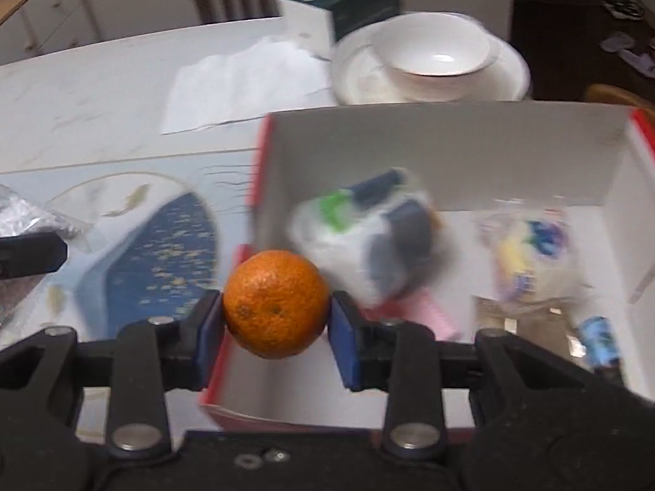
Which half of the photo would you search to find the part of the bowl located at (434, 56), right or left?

right

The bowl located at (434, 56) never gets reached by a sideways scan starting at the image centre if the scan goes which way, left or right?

left

